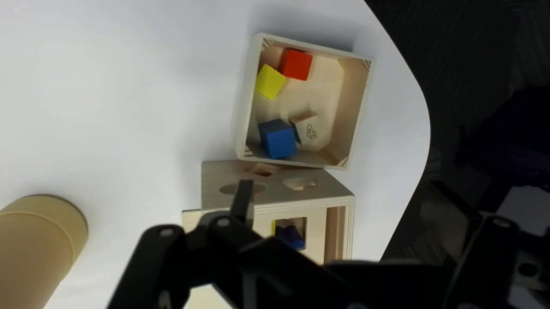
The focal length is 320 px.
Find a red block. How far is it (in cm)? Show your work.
Position in the image: (294, 63)
Edge pixels: (280, 60), (309, 68)
Apparent span = √((309 − 280)² + (68 − 60)²) = 30 px
Actual span ≈ 3.5 cm
Distance = focal length × actual span ÷ apparent span = 320 × 3.5 ÷ 30 = 37.3 cm
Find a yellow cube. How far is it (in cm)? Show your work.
Position in the image: (270, 78)
Edge pixels: (261, 93), (276, 70)
Apparent span = √((276 − 261)² + (93 − 70)²) = 27 px
Actual span ≈ 3.1 cm
Distance = focal length × actual span ÷ apparent span = 320 × 3.1 ÷ 27 = 36.7 cm
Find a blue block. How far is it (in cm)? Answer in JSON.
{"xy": [276, 130], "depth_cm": 36.3}
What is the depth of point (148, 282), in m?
0.085
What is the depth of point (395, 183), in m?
0.470
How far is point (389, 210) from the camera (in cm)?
48.2
